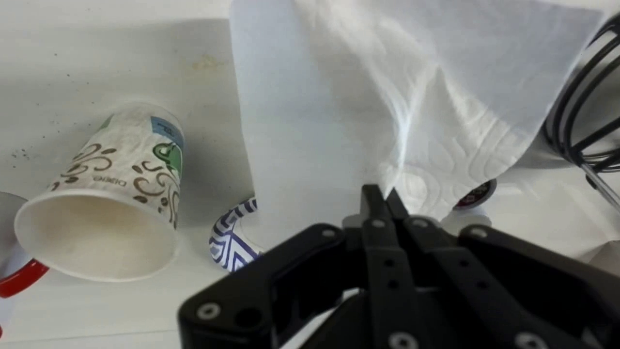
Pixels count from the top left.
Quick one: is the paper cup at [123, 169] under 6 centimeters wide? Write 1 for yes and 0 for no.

0

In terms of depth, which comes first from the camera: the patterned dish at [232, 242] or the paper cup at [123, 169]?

the paper cup

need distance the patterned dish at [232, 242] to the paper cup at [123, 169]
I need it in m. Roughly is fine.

0.18 meters

